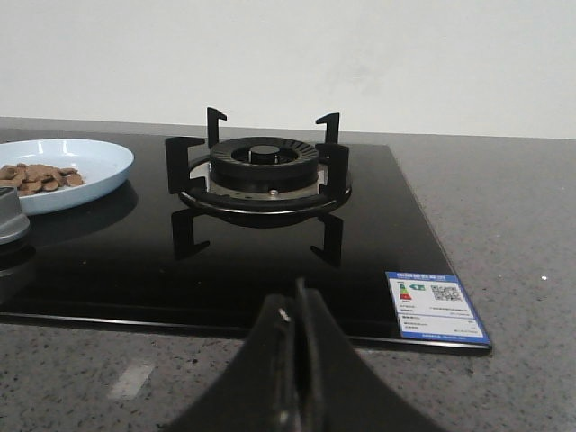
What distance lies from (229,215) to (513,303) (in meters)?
0.22

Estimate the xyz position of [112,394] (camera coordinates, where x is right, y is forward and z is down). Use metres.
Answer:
(-0.079, 0.206, 0.087)

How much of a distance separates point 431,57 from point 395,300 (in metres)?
0.51

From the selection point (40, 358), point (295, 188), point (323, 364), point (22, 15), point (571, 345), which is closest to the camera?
point (323, 364)

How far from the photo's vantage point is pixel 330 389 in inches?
2.82

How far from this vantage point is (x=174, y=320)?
0.25m

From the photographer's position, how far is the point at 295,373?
0.321ft

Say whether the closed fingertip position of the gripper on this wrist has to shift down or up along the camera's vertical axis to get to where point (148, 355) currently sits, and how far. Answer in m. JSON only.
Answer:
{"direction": "down", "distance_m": 0.045}

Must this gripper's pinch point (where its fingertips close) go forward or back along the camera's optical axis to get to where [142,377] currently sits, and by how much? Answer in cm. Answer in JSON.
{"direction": "forward", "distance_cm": 10.0}

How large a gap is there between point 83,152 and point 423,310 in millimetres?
424

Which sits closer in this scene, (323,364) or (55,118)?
(323,364)

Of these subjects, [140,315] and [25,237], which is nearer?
[140,315]

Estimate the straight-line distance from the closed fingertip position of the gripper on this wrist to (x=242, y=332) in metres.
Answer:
0.13

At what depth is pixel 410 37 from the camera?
2.154 feet

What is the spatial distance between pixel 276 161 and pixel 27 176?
23.1 centimetres

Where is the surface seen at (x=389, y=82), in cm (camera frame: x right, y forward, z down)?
(16.0, 68.5, -19.0)

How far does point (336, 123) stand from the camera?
0.50 m

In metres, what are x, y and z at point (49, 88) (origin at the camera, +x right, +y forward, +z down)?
(-0.381, 0.724, -0.189)

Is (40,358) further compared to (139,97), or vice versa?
(139,97)

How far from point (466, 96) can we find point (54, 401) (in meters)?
0.67

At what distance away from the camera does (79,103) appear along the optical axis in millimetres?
731

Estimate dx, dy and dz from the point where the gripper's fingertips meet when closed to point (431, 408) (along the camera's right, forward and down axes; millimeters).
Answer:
(64, 87, 60)

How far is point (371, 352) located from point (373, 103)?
0.53 m

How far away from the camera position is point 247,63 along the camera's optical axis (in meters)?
0.69

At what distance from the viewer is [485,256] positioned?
13.22 inches

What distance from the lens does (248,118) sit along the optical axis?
0.72 metres

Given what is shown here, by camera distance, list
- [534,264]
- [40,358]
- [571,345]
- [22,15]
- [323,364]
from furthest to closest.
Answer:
[22,15] > [534,264] > [571,345] > [40,358] > [323,364]
